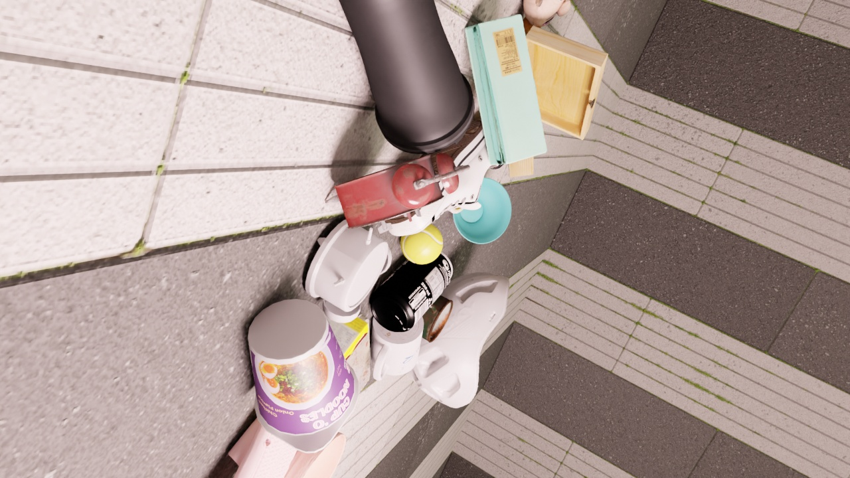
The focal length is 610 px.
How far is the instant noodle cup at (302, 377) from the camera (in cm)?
66.5
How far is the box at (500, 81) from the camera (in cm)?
81.0
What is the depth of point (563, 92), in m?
0.927
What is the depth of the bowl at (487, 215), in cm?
113.5
